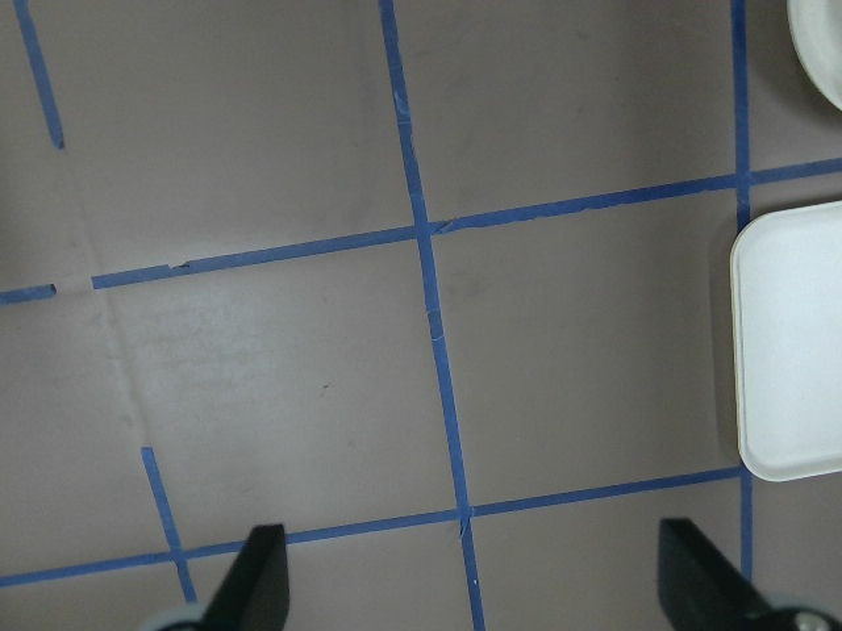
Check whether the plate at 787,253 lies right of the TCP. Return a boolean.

True

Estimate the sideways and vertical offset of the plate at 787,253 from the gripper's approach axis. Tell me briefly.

The gripper should go 25.9 centimeters right and 7.5 centimeters up.

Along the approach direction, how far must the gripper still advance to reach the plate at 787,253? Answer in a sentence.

The gripper's remaining advance to be level with the plate at 787,253 is 31.1 centimeters.

